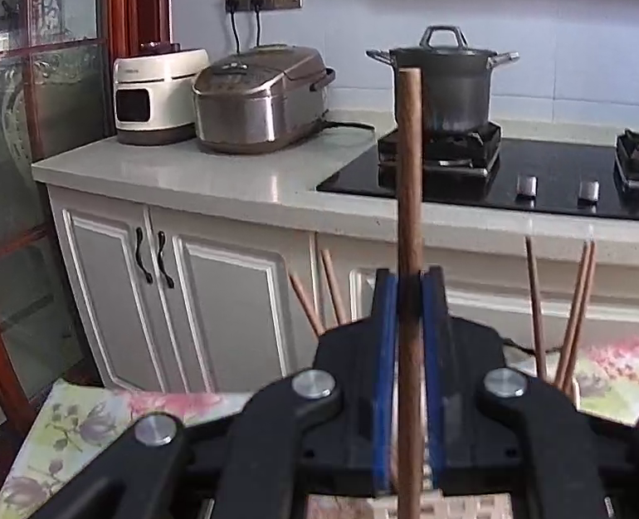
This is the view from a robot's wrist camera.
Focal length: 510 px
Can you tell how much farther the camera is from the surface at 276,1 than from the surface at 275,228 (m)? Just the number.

0.414

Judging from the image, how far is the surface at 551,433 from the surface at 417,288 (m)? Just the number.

0.059

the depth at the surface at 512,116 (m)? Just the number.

1.160

